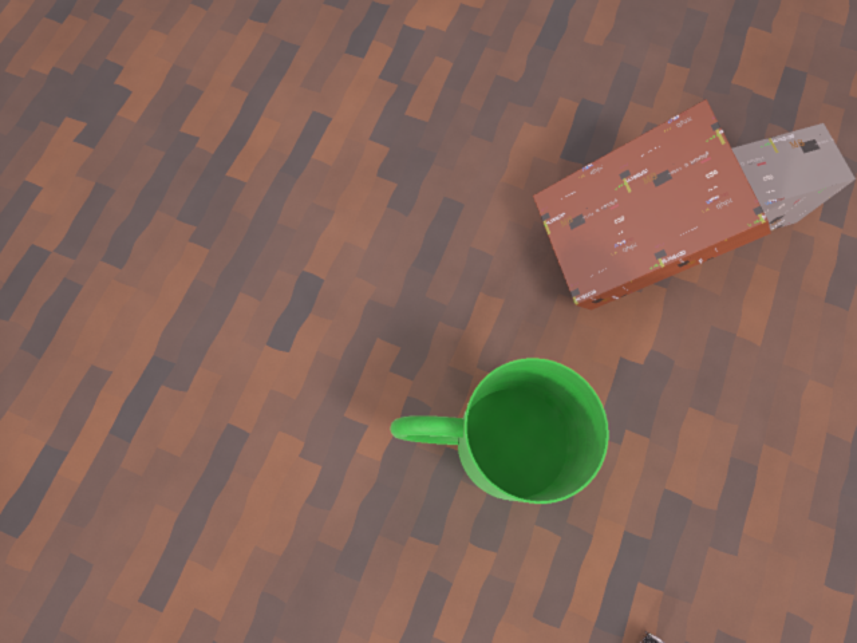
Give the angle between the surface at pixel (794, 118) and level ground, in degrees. about 0°
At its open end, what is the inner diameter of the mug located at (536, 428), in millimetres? about 68 millimetres
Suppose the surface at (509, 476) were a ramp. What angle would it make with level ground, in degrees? about 0°
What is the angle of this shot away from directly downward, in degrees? about 16°
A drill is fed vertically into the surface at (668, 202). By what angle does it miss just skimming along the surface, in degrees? about 56°
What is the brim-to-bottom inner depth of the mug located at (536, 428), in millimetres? about 84 millimetres
